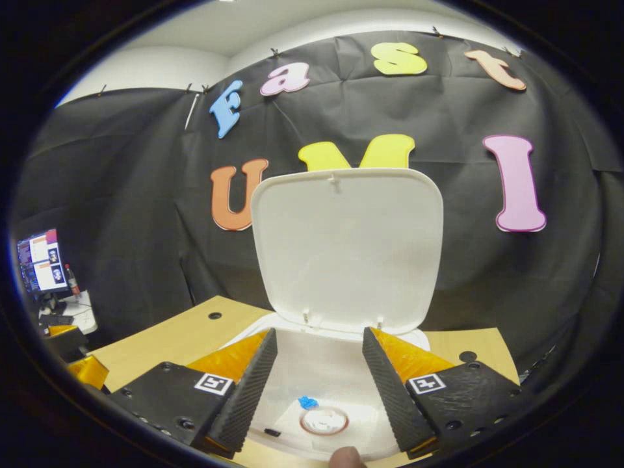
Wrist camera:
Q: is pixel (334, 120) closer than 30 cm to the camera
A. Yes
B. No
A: B
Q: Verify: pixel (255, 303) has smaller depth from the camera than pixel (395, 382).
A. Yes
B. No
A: B
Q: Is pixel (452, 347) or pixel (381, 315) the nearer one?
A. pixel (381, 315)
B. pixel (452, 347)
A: A
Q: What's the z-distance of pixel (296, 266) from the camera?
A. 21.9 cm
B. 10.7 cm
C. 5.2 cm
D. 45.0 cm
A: A
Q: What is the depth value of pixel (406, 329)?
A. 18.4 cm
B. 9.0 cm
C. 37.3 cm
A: A
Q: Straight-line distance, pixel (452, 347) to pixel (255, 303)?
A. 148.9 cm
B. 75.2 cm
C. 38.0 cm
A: B
